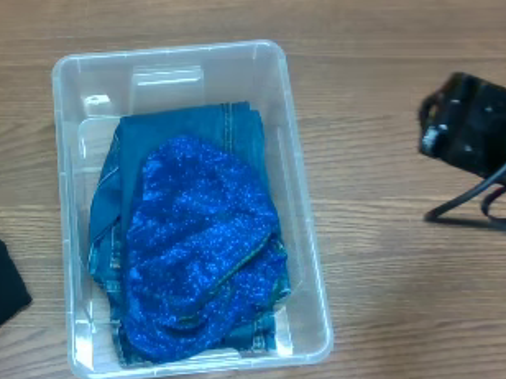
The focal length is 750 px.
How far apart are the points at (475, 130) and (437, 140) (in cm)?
3.3
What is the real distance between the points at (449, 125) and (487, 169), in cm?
4.4
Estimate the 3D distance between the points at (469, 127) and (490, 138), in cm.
1.7
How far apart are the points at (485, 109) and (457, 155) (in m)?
0.04
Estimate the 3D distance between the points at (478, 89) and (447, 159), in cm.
5.6
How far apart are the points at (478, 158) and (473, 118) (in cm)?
3.1
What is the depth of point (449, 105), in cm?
57.6
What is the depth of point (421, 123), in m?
0.64
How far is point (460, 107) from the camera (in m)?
0.58
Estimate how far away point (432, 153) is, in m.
0.59
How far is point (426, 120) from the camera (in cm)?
63.4
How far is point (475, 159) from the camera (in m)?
0.57
